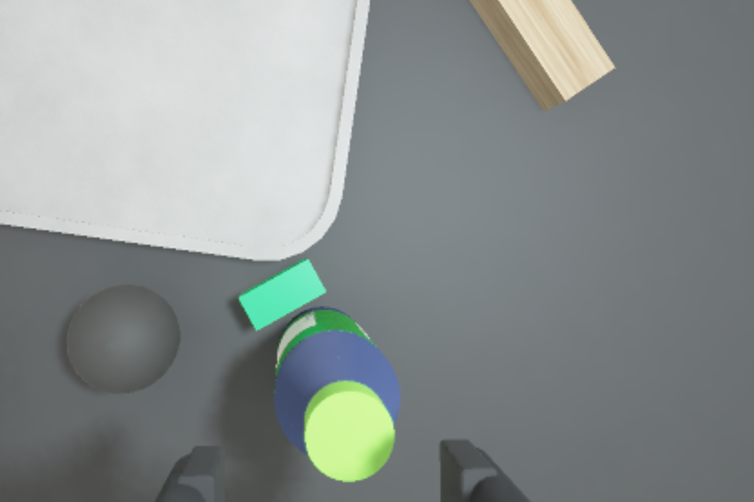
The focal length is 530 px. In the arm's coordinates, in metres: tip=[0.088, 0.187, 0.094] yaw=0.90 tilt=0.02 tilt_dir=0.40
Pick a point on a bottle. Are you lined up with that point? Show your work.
Bottle: at (343, 405)
Spot straight below the gripper: (325, 447)
Gap right in the picture: about 0.006 m
Gap up in the picture: about 0.014 m
Picture right, in the arm's axes = (cos(yaw), sin(yaw)) = (cos(0.90), sin(0.90)) = (0.622, 0.783)
Picture up, in the arm's axes = (-sin(yaw), cos(yaw)) = (-0.783, 0.622)
Move = gap right * picture right + gap up * picture up = 0.006 * (0.622, 0.783) + 0.014 * (-0.783, 0.622) = (-0.007, 0.013) m
Goal = tip + move = (0.088, 0.187) + (-0.007, 0.013) = (0.081, 0.200) m
Distance to move = sqrt((-0.007)^2 + 0.013^2) = 0.015 m
Lined up (within 0.02 m)? 0.015 < 0.02, so yes
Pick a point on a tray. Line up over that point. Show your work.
Tray: at (124, 67)
Spot straight below the gripper: (325, 447)
Gap right in the picture: about -0.106 m
Gap up in the picture: about 0.171 m
Picture right, in the arm's axes = (cos(yaw), sin(yaw)) = (cos(0.90), sin(0.90)) = (0.622, 0.783)
Picture up, in the arm's axes = (-sin(yaw), cos(yaw)) = (-0.783, 0.622)
Move = gap right * picture right + gap up * picture up = -0.106 * (0.622, 0.783) + 0.171 * (-0.783, 0.622) = (-0.200, 0.023) m
Goal = tip + move = (0.088, 0.187) + (-0.200, 0.023) = (-0.112, 0.210) m
Distance to move = sqrt((-0.200)^2 + 0.023^2) = 0.201 m
Lined up before moving (within 0.02 m)? 0.201 >= 0.02, so no
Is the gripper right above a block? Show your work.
Block: at (281, 294)
Spot straight below the gripper: (325, 447)
Gap right in the picture: about -0.015 m
Gap up in the picture: about 0.039 m
Picture right, in the arm's axes = (cos(yaw), sin(yaw)) = (cos(0.90), sin(0.90)) = (0.622, 0.783)
Picture up, in the arm's axes = (-sin(yaw), cos(yaw)) = (-0.783, 0.622)
Move = gap right * picture right + gap up * picture up = -0.015 * (0.622, 0.783) + 0.039 * (-0.783, 0.622) = (-0.040, 0.013) m
Goal = tip + move = (0.088, 0.187) + (-0.040, 0.013) = (0.048, 0.200) m
Distance to move = sqrt((-0.040)^2 + 0.013^2) = 0.042 m
Lined up (within 0.02 m)? 0.042 >= 0.02, so no
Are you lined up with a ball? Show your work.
Ball: at (124, 339)
Spot straight below the gripper: (325, 447)
Gap right in the picture: about -0.091 m
Gap up in the picture: about 0.023 m
Picture right, in the arm's axes = (cos(yaw), sin(yaw)) = (cos(0.90), sin(0.90)) = (0.622, 0.783)
Picture up, in the arm's axes = (-sin(yaw), cos(yaw)) = (-0.783, 0.622)
Move = gap right * picture right + gap up * picture up = -0.091 * (0.622, 0.783) + 0.023 * (-0.783, 0.622) = (-0.075, -0.057) m
Goal = tip + move = (0.088, 0.187) + (-0.075, -0.057) = (0.013, 0.130) m
Distance to move = sqrt((-0.075)^2 + (-0.057)^2) = 0.094 m
Lined up (within 0.02 m)? 0.094 >= 0.02, so no
